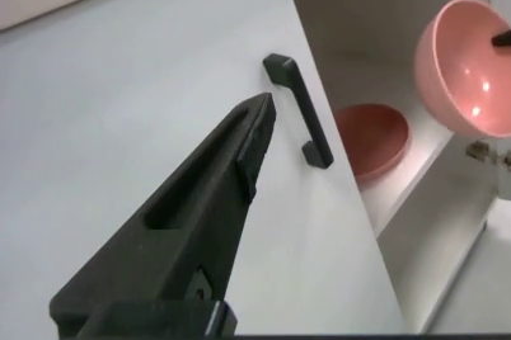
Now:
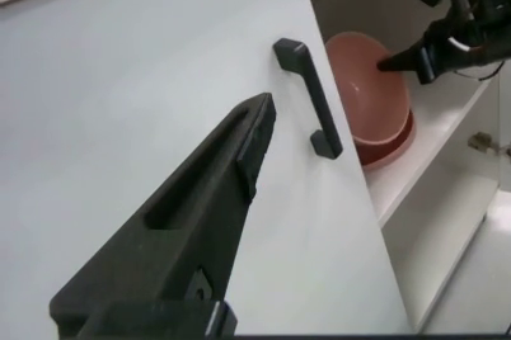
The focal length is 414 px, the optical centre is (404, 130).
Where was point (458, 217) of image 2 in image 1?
[457, 226]
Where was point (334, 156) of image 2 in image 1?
[326, 166]
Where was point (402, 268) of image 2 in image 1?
[400, 278]
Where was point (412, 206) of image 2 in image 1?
[412, 216]
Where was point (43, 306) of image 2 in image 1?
[44, 307]
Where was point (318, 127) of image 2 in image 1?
[309, 138]
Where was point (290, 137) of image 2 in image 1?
[282, 147]
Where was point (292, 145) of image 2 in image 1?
[285, 155]
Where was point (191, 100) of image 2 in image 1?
[184, 114]
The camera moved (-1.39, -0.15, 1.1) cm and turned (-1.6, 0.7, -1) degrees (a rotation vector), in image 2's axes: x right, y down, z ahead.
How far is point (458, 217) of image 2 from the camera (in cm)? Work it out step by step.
Same point in image 1: (457, 226)
Lens distortion: small
Corrected for the turn = (457, 226) rotated by (1.6, -0.7, 1) degrees = (450, 215)
Disparity in x = 450 - 458 = -8 px, too small to triangulate
Estimated depth ~ 81.8 cm
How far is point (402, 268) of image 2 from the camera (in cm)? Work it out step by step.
Same point in image 1: (400, 278)
Lens distortion: small
Corrected for the turn = (400, 278) rotated by (1.6, -0.7, 1) degrees = (393, 265)
Disparity in x = 393 - 402 = -9 px, too small to triangulate
Estimated depth ~ 74.3 cm
